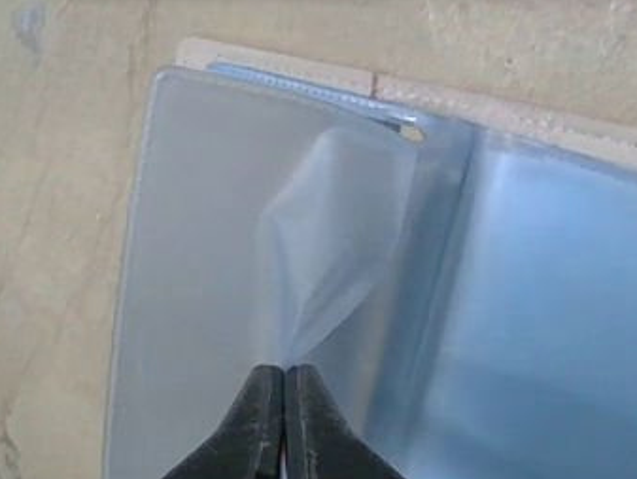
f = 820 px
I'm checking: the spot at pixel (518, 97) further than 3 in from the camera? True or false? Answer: True.
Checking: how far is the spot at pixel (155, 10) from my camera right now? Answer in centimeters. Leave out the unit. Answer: 21.0
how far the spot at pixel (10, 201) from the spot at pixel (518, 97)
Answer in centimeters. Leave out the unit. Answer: 17.3
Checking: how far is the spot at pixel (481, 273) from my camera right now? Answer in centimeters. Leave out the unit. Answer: 15.7
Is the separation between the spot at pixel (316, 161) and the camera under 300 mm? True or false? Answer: True.
